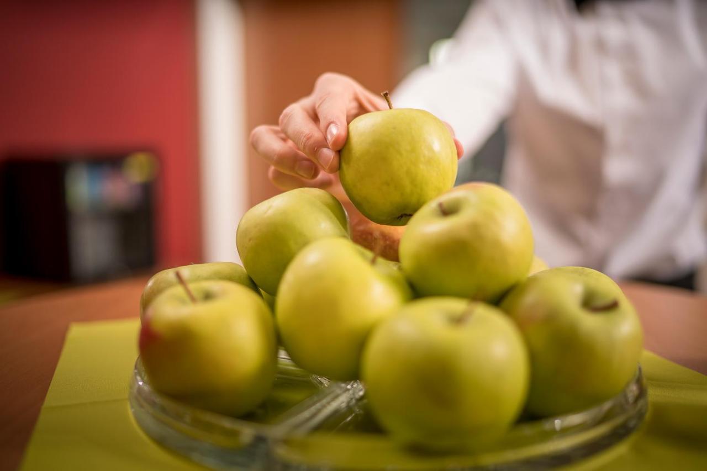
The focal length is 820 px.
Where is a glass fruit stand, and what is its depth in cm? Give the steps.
Pixel: (353, 432)
Endpoints: (137, 421), (625, 435)
Apparent size = sqrt((625 - 137)^2 + (435 - 421)^2) = 488 px
True size ≈ 23.2 cm
Depth = focal length * true size / apparent size = 820 * 23.2 / 488 = 39.0 cm
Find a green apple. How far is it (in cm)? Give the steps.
Pixel: (446, 373)
Endpoints: (361, 377), (529, 369)
Apparent size = sqrt((529 - 361)^2 + (377 - 369)^2) = 168 px
True size ≈ 7.5 cm
Depth = focal length * true size / apparent size = 820 * 7.5 / 168 = 36.6 cm
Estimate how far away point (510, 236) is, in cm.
42.8
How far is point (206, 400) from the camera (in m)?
0.408
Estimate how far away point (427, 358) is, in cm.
36.1
